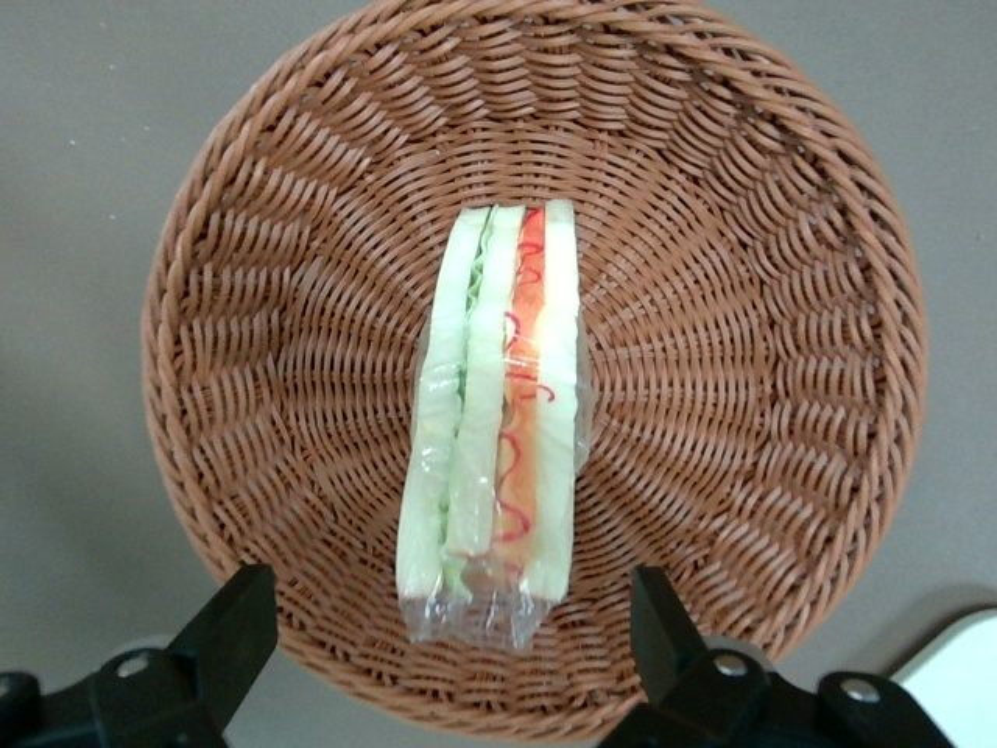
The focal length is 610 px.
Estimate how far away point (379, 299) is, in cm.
26.4
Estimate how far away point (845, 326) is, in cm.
22.6
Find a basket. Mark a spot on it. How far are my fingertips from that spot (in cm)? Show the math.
Where the fingertips would meet: at (457, 575), depth ≈ 16.3 cm
Basket: at (748, 312), depth ≈ 25.7 cm
Ahead = object depth - fingertip depth = 25.7 - 16.3 = 9.4 cm
Right of the fingertips ≈ 11.7 cm
Down from the fingertips ≈ -8.2 cm
Total distance = sqrt(ahead^2 + right^2 + down^2) = sqrt(9.4^2 + 11.7^2 + (-8.2)^2) = 17.1 cm
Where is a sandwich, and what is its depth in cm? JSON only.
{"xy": [496, 423], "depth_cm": 17.9}
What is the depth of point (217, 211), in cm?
22.6
